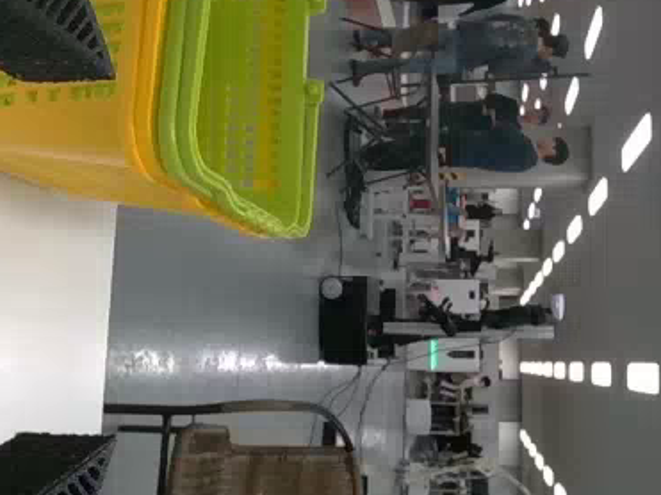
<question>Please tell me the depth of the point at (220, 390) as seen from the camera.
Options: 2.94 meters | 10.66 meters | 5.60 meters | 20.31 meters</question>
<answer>2.94 meters</answer>
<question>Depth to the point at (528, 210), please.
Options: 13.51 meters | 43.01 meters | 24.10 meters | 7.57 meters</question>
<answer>7.57 meters</answer>
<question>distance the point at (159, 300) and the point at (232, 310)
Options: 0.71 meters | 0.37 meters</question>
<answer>0.71 meters</answer>
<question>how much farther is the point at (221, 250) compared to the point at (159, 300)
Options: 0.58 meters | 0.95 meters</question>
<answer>0.58 meters</answer>
